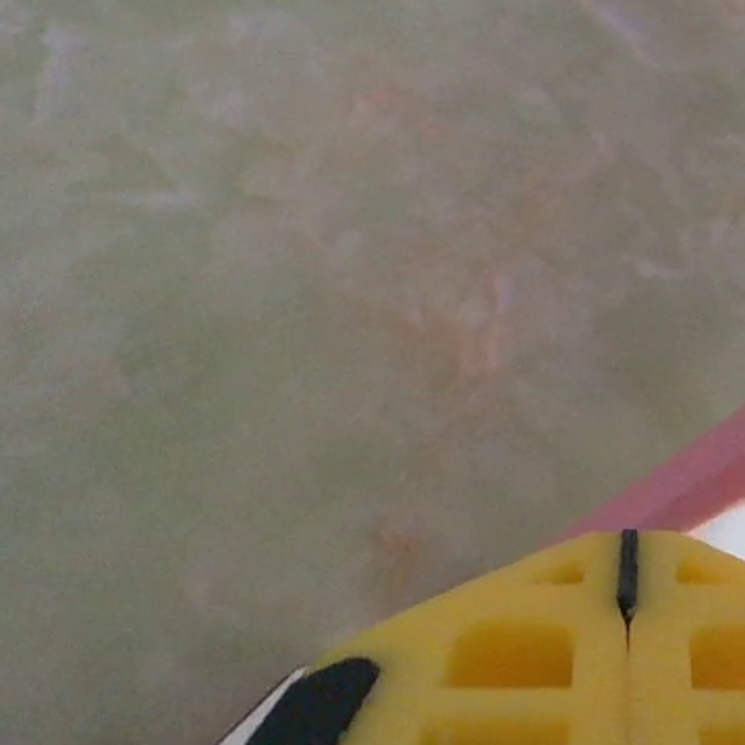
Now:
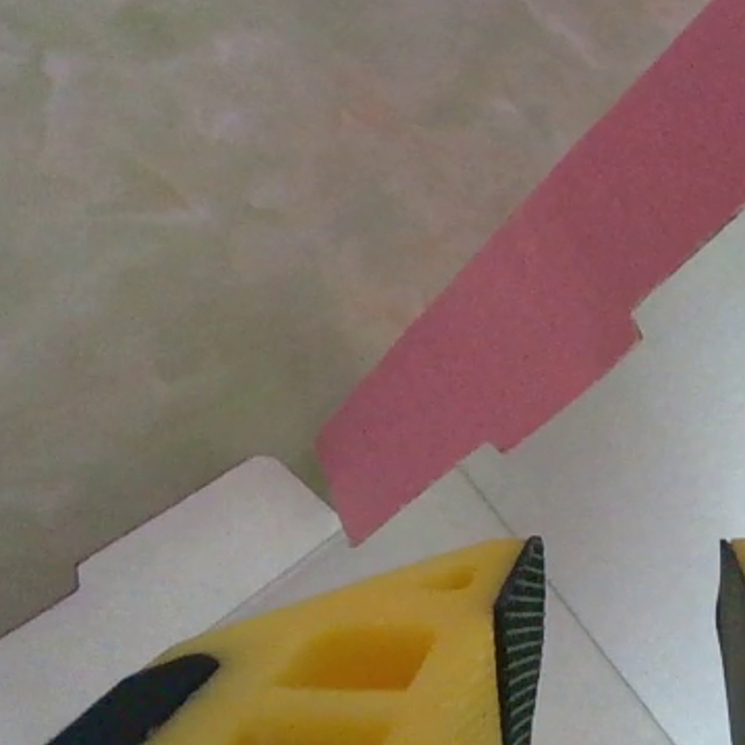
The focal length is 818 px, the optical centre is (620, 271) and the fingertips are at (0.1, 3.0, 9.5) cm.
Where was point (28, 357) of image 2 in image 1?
out of view
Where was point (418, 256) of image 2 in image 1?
[419, 254]
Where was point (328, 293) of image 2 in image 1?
[314, 288]
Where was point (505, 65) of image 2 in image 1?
[545, 55]
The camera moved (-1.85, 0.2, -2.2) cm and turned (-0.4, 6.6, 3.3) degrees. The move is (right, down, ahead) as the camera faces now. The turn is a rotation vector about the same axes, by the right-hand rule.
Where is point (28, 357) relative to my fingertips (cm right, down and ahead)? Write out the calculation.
Same point in image 1: out of view, so can't triangulate
Depth ≈ 15.4 cm
Right of the camera ≈ -11.3 cm
Down from the camera ≈ 1.7 cm
Offset = (right, down, depth) - fingertips = (-11.3, 1.7, 15.4) - (0.1, 3.0, 9.5) = (-11.4, -1.3, 5.9) cm
If I closed now, would that point be between the fingertips? no
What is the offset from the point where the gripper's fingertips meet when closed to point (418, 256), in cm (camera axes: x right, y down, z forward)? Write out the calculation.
Same point in image 1: (419, 254)
Lens distortion: small
Without the rotation = (419, 254) rotated by (0.4, -6.6, -3.3) degrees = (315, 262)
Parallax in x = 315 - 418 = -103 px
Pixels from centre = 315 - 620 = -305 px
Depth = (focal length × move right - pixels from centre × move ahead) / parallax = (818 × (-1.85) - (-305) × (-2.2)) / (-103) = (-1513.3 - 671) / (-103) = -2184.3 / (-103) = 21.2 cm
Right of the camera = (x - centre x) × depth / focal length = (418 - 620) × 21.2 / 818 = -5.2 cm
Down from the camera = (y - centre y) × depth / focal length = (256 - 271) × 21.2 / 818 = -0.4 cm
Offset = (right, down, depth) - fingertips = (-5.2, -0.4, 21.2) - (0.1, 3.0, 9.5) = (-5.3, -3.4, 11.7) cm
If I closed now, would that point be between the fingertips? no
